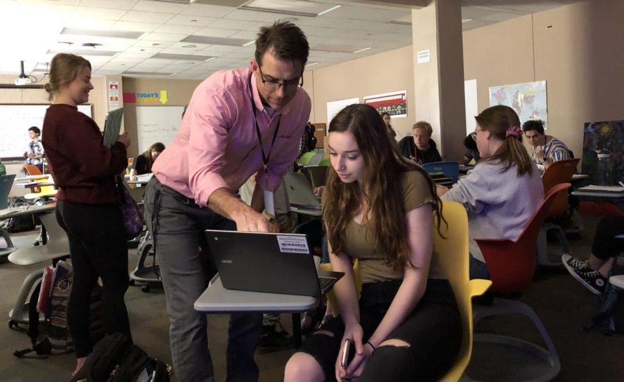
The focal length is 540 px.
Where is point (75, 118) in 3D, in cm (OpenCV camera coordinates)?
(-97, -30, 222)

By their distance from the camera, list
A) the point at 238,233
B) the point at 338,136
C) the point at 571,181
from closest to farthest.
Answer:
the point at 238,233
the point at 338,136
the point at 571,181

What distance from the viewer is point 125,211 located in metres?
2.38

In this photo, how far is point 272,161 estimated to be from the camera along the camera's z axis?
1962mm

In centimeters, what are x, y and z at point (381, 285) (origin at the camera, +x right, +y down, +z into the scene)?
(22, 29, 167)

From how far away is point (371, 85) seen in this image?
1082cm

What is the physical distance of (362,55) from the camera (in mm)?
10750

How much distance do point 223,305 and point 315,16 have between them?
6625 millimetres

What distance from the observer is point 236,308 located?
1.24m

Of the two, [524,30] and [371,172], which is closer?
[371,172]

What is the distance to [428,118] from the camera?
6840mm

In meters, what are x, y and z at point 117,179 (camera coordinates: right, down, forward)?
(-0.86, -0.05, 2.40)

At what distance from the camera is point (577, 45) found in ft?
23.7

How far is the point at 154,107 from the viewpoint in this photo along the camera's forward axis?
13.3 meters

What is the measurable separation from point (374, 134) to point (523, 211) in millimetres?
1166

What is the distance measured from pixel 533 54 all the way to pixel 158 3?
5194 mm

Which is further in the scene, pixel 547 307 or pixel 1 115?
pixel 1 115

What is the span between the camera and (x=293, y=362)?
144cm

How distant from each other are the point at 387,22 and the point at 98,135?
6395 mm

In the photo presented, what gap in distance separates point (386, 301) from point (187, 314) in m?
0.62

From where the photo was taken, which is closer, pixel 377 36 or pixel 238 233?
pixel 238 233

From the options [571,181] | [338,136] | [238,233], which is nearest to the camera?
[238,233]

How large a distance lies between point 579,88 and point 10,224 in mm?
7991
